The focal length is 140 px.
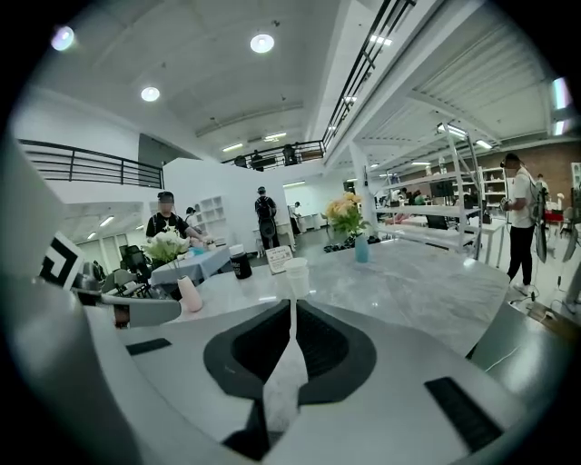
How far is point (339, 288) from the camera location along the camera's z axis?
41.2 cm

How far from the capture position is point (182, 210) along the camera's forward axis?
339.0cm

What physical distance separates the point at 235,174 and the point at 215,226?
1548 mm

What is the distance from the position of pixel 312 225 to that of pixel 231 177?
3464mm

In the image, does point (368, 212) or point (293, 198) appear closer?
point (368, 212)

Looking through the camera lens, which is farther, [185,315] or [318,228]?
[318,228]

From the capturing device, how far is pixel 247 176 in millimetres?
3524

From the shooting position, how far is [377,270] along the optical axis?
1.495 feet

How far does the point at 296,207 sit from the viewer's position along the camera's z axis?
540.7 centimetres

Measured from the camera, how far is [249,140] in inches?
220.02

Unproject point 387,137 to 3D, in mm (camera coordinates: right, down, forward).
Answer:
(2568, -2679, 2886)

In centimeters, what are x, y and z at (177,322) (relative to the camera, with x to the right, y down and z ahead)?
(-38.7, 29.3, 32.6)

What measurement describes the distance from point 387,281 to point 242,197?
3774mm

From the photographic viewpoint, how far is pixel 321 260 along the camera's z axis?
2.227 ft

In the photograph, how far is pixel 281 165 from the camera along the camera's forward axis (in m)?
5.153

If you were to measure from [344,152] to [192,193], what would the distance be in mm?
4511

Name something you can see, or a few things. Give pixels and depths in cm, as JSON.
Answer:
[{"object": "cup", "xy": [297, 273], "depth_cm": 38.9}]

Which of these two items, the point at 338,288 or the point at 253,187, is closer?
the point at 338,288
